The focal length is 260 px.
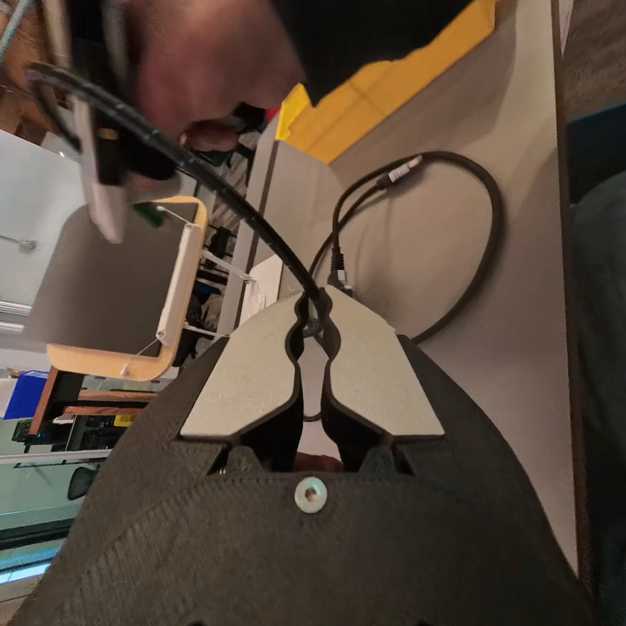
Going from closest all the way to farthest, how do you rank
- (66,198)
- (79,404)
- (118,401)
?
(79,404), (118,401), (66,198)

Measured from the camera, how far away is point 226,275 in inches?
116.14

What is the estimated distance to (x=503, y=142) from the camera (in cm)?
23.8

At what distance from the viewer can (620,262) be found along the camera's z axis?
0.187 m

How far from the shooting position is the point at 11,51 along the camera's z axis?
12.786 ft

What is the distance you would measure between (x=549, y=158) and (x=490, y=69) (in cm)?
13.8

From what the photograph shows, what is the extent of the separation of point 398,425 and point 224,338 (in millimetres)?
63

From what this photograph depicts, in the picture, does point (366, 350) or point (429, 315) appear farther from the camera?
point (429, 315)

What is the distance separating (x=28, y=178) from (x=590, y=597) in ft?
18.116

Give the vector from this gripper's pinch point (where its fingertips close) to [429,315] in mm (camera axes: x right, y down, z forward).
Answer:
(113, 13, 112)

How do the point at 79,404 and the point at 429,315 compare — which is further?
the point at 79,404

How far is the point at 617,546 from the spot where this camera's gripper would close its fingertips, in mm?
261

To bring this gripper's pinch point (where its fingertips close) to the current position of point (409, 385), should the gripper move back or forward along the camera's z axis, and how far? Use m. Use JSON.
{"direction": "back", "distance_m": 0.067}

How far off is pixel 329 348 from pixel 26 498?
21.029 feet

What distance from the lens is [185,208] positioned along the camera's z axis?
48.7 centimetres

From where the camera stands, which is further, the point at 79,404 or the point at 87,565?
the point at 79,404

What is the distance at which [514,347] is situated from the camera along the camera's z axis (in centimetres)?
19.6

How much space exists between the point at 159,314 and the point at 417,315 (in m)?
0.397

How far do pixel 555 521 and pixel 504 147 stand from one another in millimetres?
287

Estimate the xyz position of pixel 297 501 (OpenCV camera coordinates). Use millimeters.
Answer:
(-3, 35, 49)

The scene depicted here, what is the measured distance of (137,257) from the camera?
470 mm

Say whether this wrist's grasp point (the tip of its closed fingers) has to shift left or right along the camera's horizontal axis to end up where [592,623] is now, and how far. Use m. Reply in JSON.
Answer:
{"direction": "right", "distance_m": 0.041}

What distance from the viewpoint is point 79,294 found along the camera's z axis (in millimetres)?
475

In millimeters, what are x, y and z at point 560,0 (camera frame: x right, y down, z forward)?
(242, -305, 257)

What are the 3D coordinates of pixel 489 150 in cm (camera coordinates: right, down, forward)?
(16.6, -15.2, 24.6)

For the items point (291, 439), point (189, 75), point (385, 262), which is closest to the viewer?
point (291, 439)

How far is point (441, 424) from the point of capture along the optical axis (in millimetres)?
65
